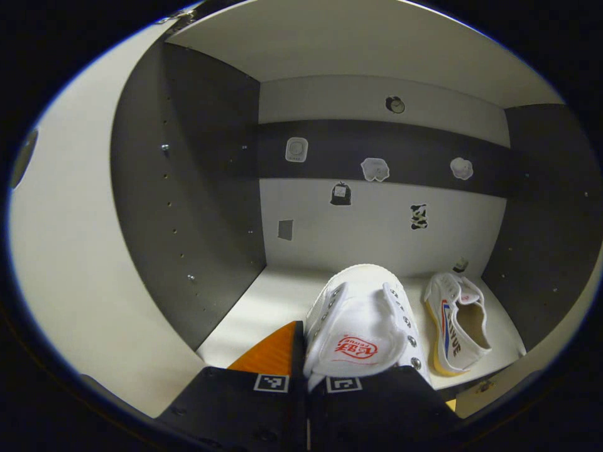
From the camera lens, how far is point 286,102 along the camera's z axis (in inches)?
11.05

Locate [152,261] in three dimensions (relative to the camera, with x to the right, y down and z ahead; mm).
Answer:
(-132, 35, 139)

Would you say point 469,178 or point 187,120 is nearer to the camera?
point 187,120

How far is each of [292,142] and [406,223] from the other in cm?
25.2

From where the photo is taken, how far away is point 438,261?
1.070ft

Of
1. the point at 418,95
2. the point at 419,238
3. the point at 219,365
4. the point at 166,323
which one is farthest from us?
the point at 419,238

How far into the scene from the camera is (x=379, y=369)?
2.69 inches

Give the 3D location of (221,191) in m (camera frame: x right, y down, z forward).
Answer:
(-0.105, -0.051, 0.245)

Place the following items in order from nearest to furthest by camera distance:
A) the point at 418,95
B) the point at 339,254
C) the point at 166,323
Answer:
1. the point at 166,323
2. the point at 418,95
3. the point at 339,254

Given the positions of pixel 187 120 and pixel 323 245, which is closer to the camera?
pixel 187 120

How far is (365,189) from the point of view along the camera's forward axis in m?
0.32

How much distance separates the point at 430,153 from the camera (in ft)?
0.85

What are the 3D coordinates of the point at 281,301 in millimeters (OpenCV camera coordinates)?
(-35, 146, 318)

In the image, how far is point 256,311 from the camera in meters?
0.29

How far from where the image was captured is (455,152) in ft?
0.80

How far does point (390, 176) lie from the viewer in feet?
0.97

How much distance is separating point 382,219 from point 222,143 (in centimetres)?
28.6

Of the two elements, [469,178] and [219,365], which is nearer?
[219,365]

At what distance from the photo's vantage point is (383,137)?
27.1 centimetres

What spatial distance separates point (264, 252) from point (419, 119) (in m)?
0.41

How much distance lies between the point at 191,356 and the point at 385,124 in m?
0.45

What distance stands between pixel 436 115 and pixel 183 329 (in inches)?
19.42

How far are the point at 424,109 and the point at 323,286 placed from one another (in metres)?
0.41
